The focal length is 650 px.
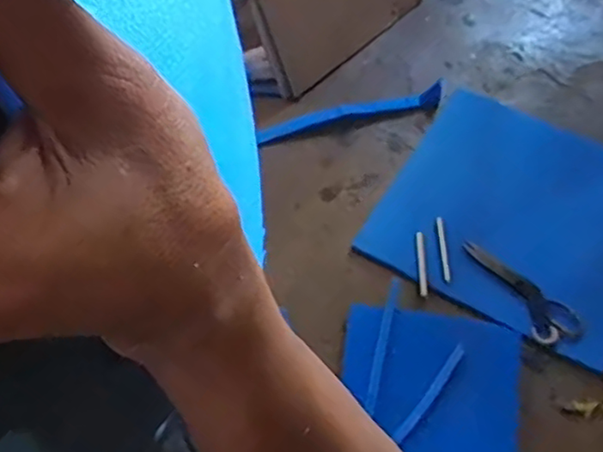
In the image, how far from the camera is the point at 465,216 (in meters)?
1.116

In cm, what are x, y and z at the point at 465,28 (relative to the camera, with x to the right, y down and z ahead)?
(35.8, -43.2, 141.6)

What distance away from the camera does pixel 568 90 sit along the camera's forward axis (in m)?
1.310

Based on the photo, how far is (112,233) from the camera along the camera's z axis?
13.6cm

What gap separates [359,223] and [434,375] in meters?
0.309

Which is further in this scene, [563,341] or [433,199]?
[433,199]

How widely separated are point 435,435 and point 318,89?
728mm

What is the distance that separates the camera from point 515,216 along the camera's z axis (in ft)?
3.697

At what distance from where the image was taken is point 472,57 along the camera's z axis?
54.19 inches

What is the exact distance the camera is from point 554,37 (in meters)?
1.402

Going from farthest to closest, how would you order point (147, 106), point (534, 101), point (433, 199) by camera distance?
point (534, 101) > point (433, 199) > point (147, 106)

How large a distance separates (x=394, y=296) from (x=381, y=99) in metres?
0.491

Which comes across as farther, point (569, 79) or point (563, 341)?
point (569, 79)

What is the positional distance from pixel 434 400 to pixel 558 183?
1.588 ft

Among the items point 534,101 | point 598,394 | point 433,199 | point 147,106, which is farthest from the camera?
point 534,101

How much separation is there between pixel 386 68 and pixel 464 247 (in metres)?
0.476

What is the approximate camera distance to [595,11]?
1.439 meters

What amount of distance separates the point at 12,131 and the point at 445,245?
3.280 feet

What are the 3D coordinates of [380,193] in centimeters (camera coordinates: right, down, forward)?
(14.5, -5.9, 117.7)

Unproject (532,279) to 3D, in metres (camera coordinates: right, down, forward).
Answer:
(0.378, 0.088, 1.055)

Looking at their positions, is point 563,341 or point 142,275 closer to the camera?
point 142,275

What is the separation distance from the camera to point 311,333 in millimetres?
1006

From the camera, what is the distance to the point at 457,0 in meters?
1.468
